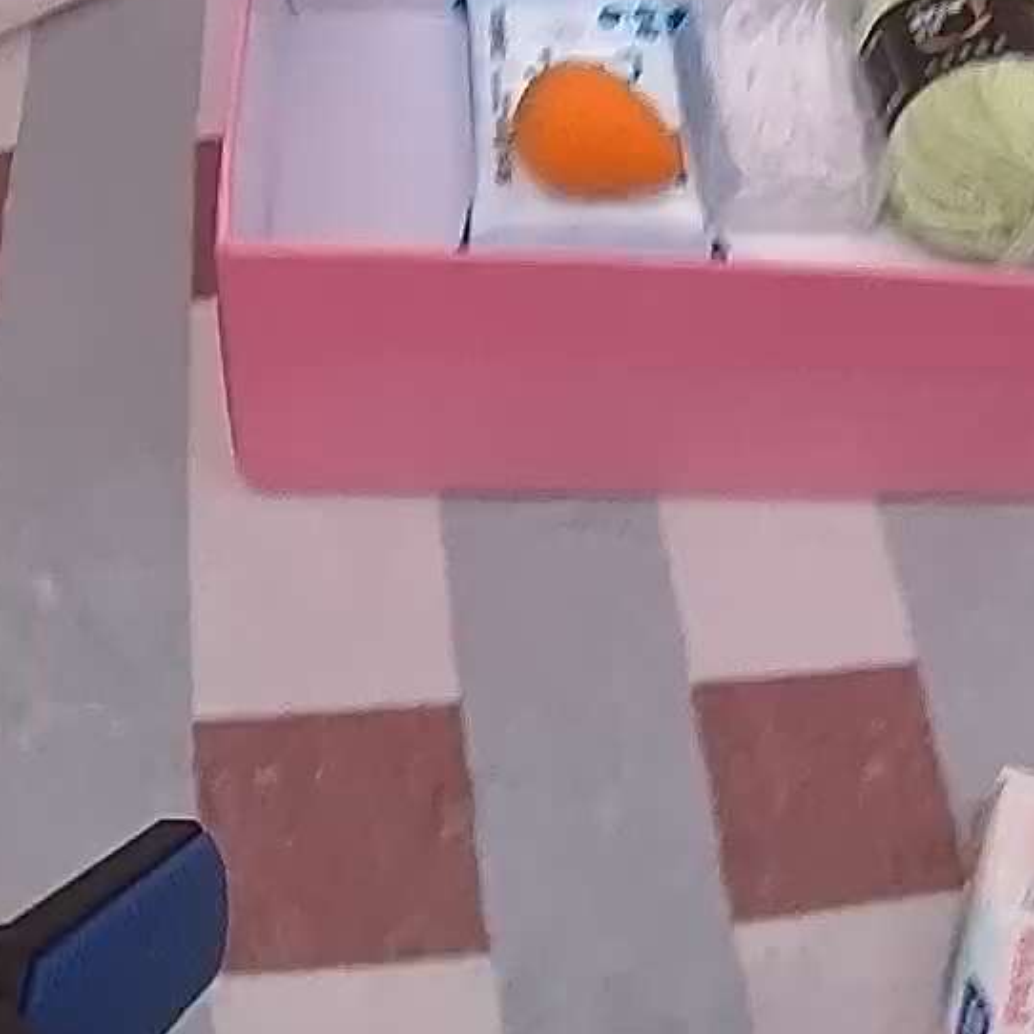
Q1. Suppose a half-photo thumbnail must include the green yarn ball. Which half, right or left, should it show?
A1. right

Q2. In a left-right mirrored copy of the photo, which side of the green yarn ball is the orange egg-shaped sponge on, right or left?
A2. right

